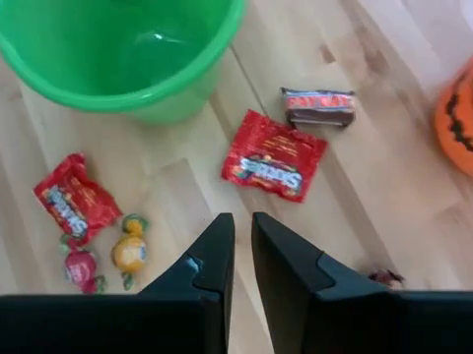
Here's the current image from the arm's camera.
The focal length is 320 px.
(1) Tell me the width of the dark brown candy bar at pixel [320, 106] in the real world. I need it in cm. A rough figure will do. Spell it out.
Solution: three centimetres
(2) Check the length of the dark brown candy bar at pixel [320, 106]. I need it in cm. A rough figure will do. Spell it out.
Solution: six centimetres
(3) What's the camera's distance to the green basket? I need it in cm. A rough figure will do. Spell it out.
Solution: thirty-two centimetres
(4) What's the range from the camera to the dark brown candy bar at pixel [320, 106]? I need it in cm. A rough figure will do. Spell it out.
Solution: twenty-nine centimetres
